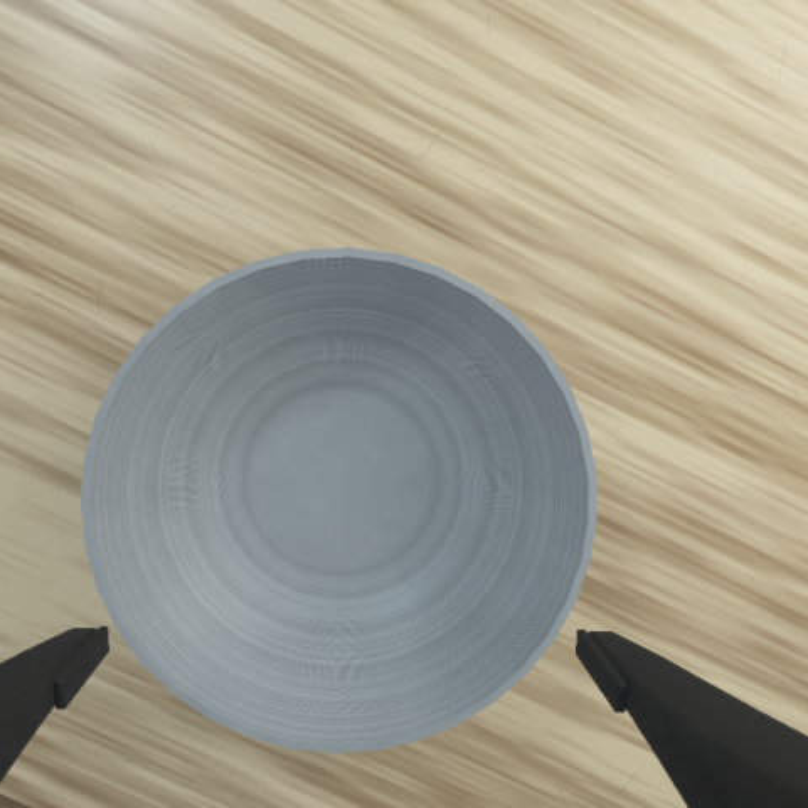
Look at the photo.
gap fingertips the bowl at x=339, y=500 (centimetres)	14.0
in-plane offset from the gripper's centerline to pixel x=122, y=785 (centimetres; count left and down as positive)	[+10.3, +14.3]
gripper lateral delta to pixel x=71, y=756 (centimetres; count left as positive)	+12.5
